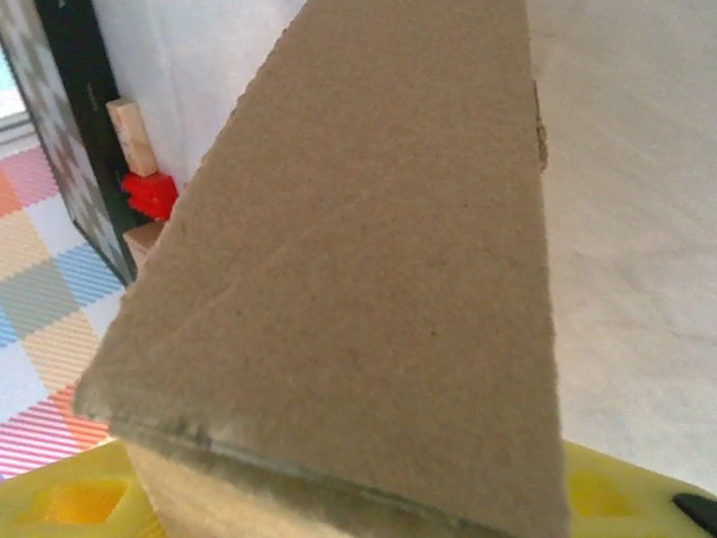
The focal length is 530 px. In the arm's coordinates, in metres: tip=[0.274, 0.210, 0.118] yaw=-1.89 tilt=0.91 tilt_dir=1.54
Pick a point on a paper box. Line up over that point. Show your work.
Paper box: at (321, 370)
Spot straight below the gripper: (626, 211)
Offset right in the image ≈ 0.011 m, ignoring height (the point only appears left of the landing spot because of the viewpoint)
Offset up in the image ≈ 0.039 m, ignoring height (the point only appears below the landing spot because of the viewpoint)
Image right, in the arm's axes = (cos(yaw), sin(yaw)) = (cos(-1.89), sin(-1.89)) = (-0.314, -0.949)
Image up, in the arm's axes = (-sin(yaw), cos(yaw)) = (0.949, -0.314)
Move = offset right · image right + offset up · image up = 0.011 · (-0.314, -0.949) + 0.039 · (0.949, -0.314) = (0.034, -0.023) m
Target = tip + move = (0.274, 0.210) + (0.034, -0.023) = (0.308, 0.187) m
Length of the move = √(0.034² + (-0.023)²) = 0.041 m
Lined up already (within 0.02 m)? 0.041 ≥ 0.02, so no
